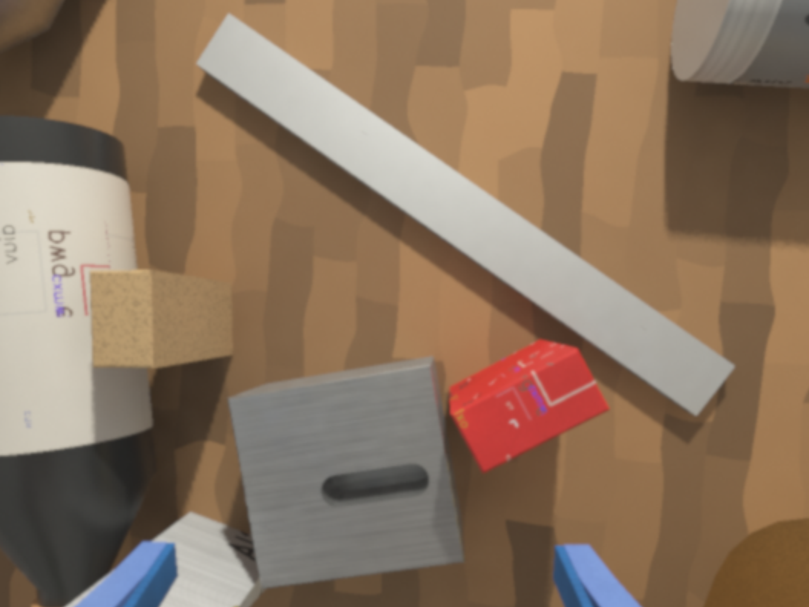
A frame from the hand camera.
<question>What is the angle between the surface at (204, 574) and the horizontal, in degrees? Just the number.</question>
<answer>90</answer>
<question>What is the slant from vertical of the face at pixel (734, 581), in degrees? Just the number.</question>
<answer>0</answer>
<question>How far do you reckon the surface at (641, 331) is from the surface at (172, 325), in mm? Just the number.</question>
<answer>171</answer>
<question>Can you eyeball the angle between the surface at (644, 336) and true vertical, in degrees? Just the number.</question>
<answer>90</answer>
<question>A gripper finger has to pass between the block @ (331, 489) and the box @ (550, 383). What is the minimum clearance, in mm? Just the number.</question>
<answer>4</answer>
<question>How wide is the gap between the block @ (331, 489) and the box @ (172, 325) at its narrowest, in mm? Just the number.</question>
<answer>19</answer>
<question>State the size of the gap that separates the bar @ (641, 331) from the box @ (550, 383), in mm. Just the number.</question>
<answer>10</answer>
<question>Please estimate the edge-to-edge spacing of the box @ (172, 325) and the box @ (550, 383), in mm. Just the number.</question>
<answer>92</answer>
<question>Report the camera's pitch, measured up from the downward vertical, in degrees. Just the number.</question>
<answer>4</answer>
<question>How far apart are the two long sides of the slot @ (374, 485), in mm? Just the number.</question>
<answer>11</answer>
